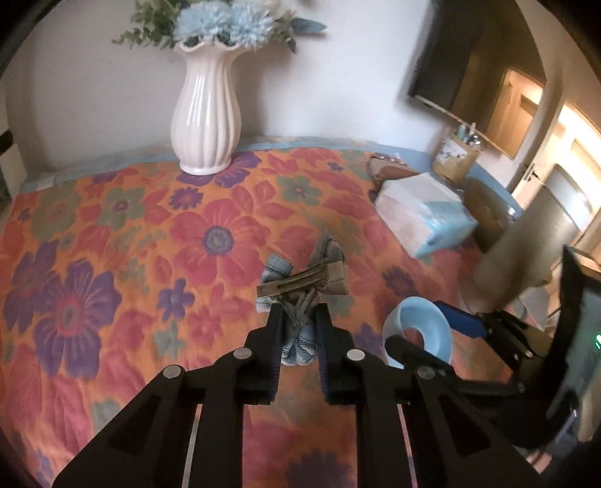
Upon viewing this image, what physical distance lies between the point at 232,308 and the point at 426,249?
0.706 feet

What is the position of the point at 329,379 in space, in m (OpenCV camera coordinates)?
(0.010, 0.043, 0.069)

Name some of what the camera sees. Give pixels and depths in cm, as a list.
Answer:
- pen holder [455,160]: 43.9 cm
- blue plaid bow hair clip [306,276]: 12.6 cm
- white ribbed vase [206,116]: 20.9 cm
- floral tablecloth [150,244]: 18.5 cm

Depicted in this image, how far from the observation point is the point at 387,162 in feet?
1.13

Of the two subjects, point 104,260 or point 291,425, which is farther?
point 104,260

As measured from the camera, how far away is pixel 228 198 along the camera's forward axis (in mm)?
245

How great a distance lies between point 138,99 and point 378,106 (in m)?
0.47

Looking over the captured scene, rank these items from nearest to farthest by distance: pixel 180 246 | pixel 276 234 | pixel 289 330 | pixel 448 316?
pixel 289 330
pixel 448 316
pixel 180 246
pixel 276 234

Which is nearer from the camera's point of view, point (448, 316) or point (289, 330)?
point (289, 330)

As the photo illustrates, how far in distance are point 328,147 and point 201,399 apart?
0.42 metres

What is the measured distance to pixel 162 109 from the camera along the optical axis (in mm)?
266

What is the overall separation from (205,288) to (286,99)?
0.35 m

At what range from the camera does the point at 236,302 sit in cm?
17.2

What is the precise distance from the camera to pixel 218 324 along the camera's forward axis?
0.16 m

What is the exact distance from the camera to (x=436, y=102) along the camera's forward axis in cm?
34.0

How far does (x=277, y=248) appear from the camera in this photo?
21.6cm

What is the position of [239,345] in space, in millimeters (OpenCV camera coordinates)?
(-42, 67, 150)

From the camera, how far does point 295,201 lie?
0.27 m
